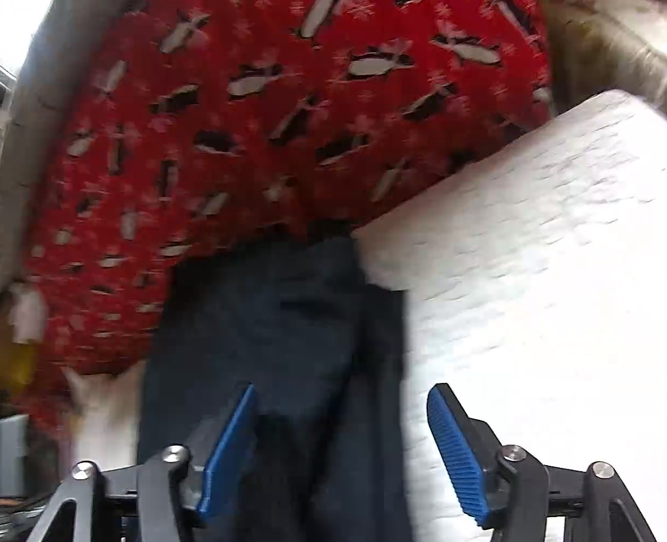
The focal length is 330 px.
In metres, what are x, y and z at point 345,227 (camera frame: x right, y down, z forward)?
(0.012, -0.043, 0.331)

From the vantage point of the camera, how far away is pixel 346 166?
28.1cm

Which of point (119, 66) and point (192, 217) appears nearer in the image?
point (119, 66)

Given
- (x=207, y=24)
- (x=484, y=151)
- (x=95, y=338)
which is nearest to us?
(x=207, y=24)

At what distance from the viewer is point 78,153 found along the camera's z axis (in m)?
0.240

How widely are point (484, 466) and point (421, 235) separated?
0.227 m

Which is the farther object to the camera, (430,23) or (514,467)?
(430,23)

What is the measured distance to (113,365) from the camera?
54.7 centimetres

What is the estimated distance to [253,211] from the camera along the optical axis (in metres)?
0.313

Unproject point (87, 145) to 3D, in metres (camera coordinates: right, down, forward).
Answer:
(-0.231, -0.124, 0.237)

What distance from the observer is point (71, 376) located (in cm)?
56.9

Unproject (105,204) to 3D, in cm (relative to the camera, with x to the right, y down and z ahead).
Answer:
(-24.4, -7.6, 29.4)

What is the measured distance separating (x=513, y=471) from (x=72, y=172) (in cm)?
40.0

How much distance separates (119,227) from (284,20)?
27.6 cm

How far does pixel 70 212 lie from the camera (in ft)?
0.967

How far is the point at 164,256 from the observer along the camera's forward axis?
13.94 inches

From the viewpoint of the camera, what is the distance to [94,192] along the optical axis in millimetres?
280

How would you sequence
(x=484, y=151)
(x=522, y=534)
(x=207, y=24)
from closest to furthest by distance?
(x=522, y=534) → (x=207, y=24) → (x=484, y=151)

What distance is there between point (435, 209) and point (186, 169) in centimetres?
22.6

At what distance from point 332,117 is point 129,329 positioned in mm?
443

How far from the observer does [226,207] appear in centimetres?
31.0

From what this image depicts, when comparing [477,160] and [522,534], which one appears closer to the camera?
[522,534]

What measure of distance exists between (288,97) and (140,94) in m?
0.125
